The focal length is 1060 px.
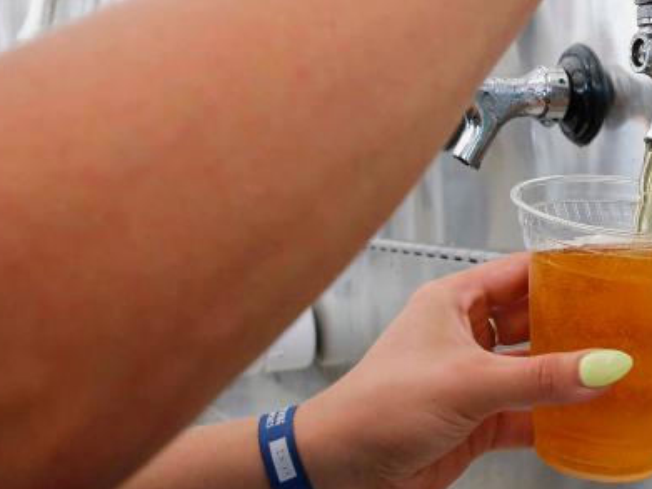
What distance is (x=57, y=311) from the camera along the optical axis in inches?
13.7

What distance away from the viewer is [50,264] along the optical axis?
1.13 feet

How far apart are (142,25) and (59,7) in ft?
6.97

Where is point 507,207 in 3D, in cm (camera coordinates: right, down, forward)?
(19, -4, 108)

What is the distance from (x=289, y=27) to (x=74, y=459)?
0.16m

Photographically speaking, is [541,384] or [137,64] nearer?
[137,64]

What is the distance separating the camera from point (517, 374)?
0.62 m

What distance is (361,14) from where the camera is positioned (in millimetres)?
368

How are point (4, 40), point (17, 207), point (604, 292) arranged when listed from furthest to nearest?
point (4, 40) > point (604, 292) > point (17, 207)

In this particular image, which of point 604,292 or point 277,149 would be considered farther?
point 604,292

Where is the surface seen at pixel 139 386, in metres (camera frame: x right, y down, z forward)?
(-0.06, 0.05, 0.36)

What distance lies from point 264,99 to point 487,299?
1.50 feet

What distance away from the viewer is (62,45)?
1.20 ft

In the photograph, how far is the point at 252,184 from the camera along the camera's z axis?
36cm

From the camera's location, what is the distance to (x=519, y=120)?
3.37ft

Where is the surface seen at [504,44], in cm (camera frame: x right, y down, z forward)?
(7, -8, 40)

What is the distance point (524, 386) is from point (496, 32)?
280mm

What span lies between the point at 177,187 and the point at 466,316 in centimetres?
44

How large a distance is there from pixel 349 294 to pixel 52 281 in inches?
42.4

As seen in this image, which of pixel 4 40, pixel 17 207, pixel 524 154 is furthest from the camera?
pixel 4 40

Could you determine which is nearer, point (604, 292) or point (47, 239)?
point (47, 239)

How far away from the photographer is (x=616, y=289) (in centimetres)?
56

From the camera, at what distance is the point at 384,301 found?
1.32 m
